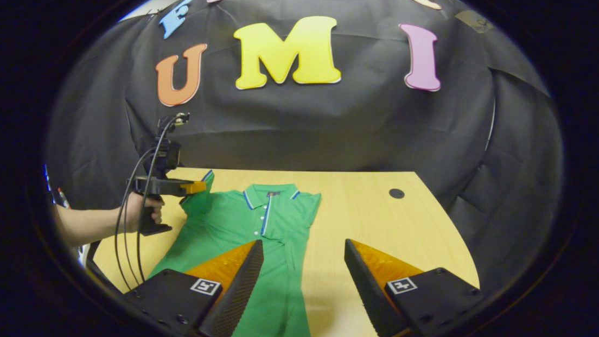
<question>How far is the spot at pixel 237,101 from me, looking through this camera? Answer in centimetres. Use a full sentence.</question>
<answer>Along the camera's viewing axis, the spot at pixel 237,101 is 54.1 centimetres out.</answer>
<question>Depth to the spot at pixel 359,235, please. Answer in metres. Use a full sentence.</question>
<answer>The distance between the lens and the spot at pixel 359,235 is 0.370 metres.</answer>
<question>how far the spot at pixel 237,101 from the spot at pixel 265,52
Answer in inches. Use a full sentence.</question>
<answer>The distance of the spot at pixel 237,101 from the spot at pixel 265,52 is about 8.6 inches.</answer>
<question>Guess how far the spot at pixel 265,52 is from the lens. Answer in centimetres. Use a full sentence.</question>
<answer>The spot at pixel 265,52 sits 44.8 centimetres from the camera.</answer>
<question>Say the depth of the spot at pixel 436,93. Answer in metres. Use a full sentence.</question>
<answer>The range from the camera to the spot at pixel 436,93 is 0.412 metres.</answer>
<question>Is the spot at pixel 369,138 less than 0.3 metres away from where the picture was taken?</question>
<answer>nope</answer>
